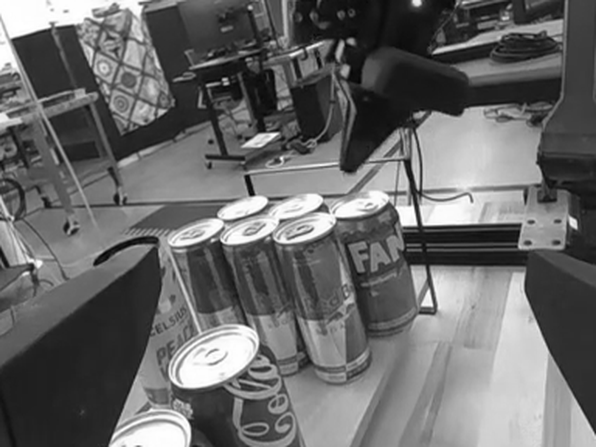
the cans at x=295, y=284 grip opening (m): 0.050
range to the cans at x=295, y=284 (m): 0.399
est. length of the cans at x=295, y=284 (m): 0.140
